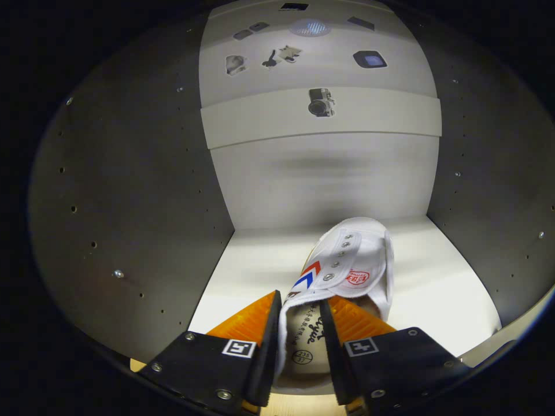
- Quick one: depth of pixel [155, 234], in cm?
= 14.0
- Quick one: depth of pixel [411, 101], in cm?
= 15.7
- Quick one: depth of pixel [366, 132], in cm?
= 19.4
